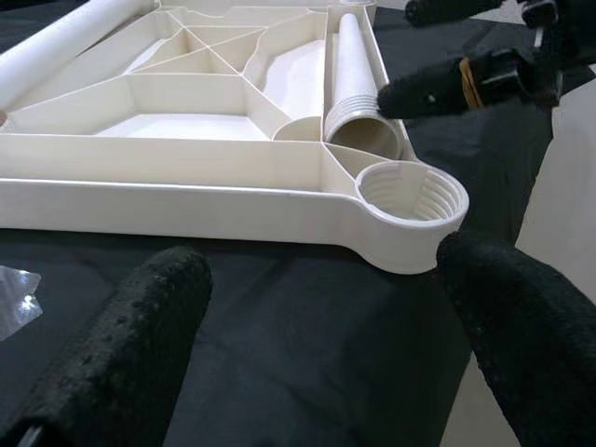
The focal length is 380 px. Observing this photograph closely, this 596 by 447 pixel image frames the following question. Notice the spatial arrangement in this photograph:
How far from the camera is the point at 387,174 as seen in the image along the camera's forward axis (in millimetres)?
210

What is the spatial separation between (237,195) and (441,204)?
10.9 centimetres

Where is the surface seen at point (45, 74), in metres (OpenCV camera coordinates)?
(-0.198, -0.119, 0.290)

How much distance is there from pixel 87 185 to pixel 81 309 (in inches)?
2.52

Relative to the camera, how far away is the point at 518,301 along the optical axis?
7.0cm

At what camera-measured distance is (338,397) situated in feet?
0.521

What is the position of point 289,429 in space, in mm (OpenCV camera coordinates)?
(-5, 80, 149)

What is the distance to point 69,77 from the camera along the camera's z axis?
0.310 meters

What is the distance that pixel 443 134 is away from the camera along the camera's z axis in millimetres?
321

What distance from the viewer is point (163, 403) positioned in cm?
7.0

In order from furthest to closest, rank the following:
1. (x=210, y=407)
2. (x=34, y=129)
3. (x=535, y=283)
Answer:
1. (x=34, y=129)
2. (x=210, y=407)
3. (x=535, y=283)

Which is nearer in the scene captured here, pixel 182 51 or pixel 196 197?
pixel 196 197

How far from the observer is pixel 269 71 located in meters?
0.386

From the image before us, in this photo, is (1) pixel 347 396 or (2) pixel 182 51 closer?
(1) pixel 347 396

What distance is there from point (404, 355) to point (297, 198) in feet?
0.304

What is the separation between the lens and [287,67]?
0.390 metres

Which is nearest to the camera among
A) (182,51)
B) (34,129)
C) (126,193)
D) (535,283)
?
(535,283)

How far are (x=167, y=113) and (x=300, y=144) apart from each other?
159mm

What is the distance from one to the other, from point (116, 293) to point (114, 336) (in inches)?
0.41

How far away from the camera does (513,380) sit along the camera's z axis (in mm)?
71

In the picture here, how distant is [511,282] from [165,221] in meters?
0.178

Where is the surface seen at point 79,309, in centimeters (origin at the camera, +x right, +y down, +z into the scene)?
(-10.8, 4.0, 18.3)

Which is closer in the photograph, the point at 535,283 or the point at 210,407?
the point at 535,283
